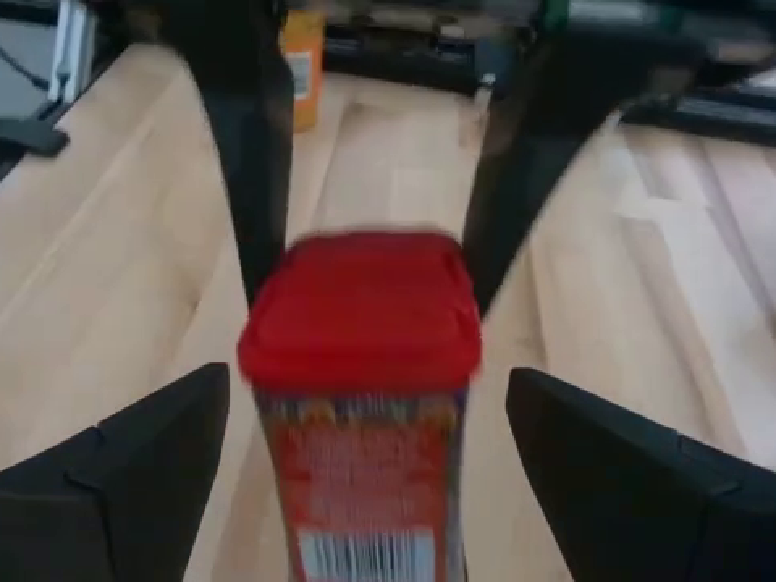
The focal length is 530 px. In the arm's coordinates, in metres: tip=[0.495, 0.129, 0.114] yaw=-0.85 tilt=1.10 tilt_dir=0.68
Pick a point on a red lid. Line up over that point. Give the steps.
Red lid: pixel (361, 325)
Where the gripper would land: (382, 383)
Error right in the picture ≈ -0.006 m
Error up in the picture ≈ 0.002 m
Picture right, in the arm's axes = (cos(yaw), sin(yaw)) = (cos(-0.85), sin(-0.85)) = (0.660, -0.751)
Picture up, in the arm's axes = (-sin(yaw), cos(yaw)) = (0.751, 0.660)
Move = error right · picture right + error up · picture up = -0.006 · (0.660, -0.751) + 0.002 · (0.751, 0.660) = (-0.002, 0.006) m
New position = tip + move = (0.495, 0.129) + (-0.002, 0.006) = (0.493, 0.135) m
Distance to move = √((-0.002)² + 0.006²) = 0.006 m
Already lined up (within 0.02 m)? 0.006 < 0.02, so yes
